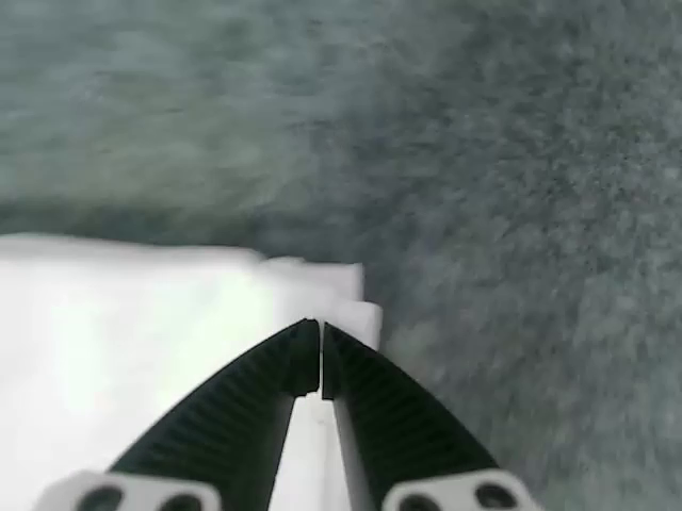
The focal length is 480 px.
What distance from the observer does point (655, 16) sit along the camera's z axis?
15.0 cm

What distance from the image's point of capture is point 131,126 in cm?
15.2

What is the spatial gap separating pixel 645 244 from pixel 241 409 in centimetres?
14.0

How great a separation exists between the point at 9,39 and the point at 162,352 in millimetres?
109

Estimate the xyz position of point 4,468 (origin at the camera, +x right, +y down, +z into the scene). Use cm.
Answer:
(-12.3, 7.6, 16.9)

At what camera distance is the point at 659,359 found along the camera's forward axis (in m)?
0.167

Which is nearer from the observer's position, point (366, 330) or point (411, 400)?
point (411, 400)

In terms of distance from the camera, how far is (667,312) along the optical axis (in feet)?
0.537

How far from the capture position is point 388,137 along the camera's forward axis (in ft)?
0.504

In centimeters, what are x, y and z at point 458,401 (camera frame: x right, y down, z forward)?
(3.7, 5.1, 16.8)

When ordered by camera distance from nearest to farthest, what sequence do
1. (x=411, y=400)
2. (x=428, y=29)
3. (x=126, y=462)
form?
(x=126, y=462)
(x=411, y=400)
(x=428, y=29)

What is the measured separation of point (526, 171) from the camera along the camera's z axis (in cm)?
15.6

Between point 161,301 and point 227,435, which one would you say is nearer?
point 227,435

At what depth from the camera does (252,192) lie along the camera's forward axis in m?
0.155

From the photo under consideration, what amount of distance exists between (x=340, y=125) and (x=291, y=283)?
0.053 m

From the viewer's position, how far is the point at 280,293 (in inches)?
5.81

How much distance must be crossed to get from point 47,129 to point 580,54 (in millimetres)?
169

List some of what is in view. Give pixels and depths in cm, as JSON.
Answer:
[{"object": "white shirt", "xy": [128, 318], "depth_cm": 15.9}]
